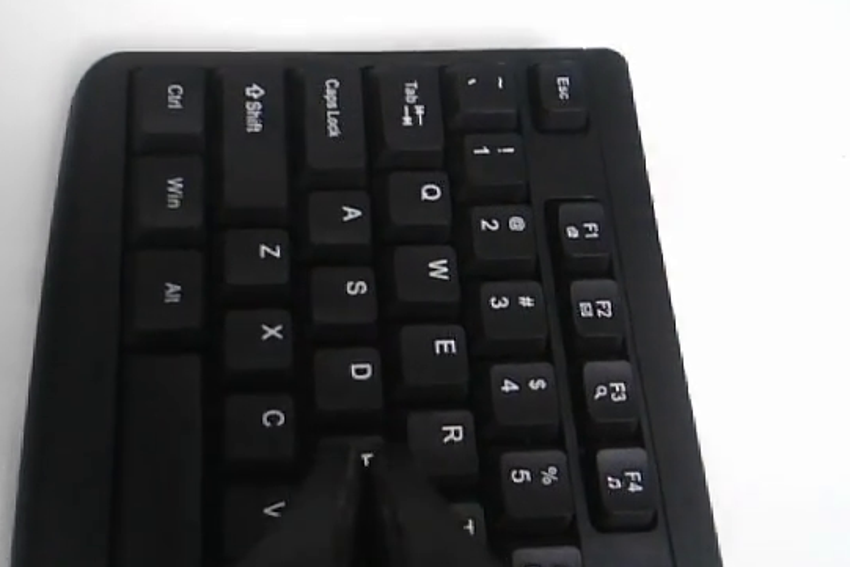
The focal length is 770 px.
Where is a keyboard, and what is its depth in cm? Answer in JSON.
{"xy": [313, 250], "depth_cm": 17.6}
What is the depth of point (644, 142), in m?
0.215
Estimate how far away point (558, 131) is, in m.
0.192
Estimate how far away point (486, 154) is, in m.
0.186
